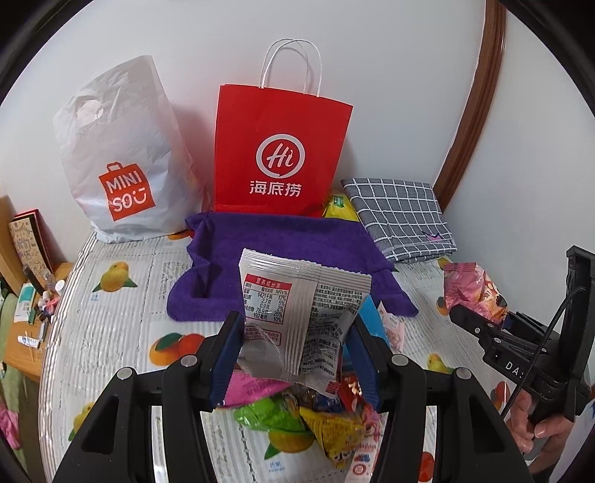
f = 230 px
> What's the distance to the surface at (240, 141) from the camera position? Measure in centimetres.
Approximately 32.8 centimeters
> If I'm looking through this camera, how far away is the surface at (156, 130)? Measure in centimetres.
Approximately 24.3 centimeters
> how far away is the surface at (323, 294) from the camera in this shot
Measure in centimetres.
Approximately 10.1 centimeters
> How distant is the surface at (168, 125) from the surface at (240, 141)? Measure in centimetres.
Approximately 12.1 centimeters
